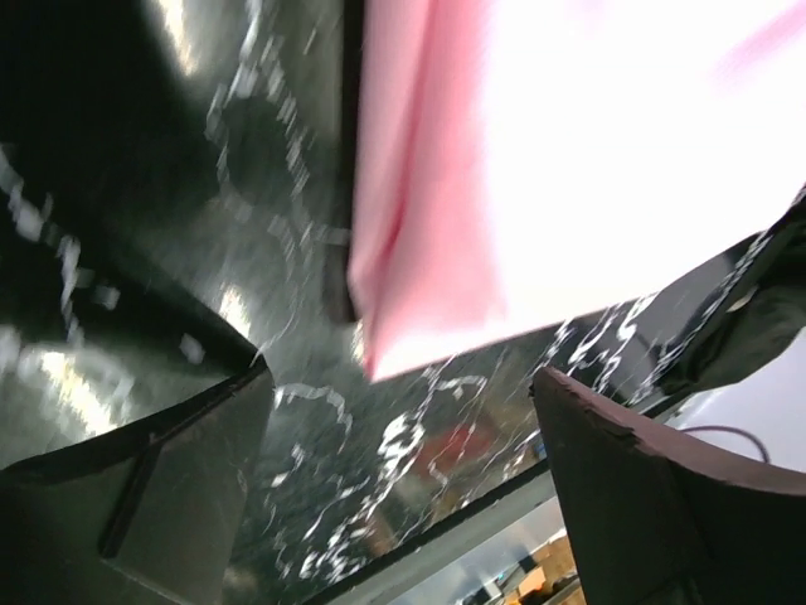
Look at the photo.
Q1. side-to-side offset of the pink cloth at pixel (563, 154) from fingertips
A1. Best guess: 4.2 centimeters right.

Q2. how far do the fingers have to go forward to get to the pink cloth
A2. Something like 2.8 centimeters.

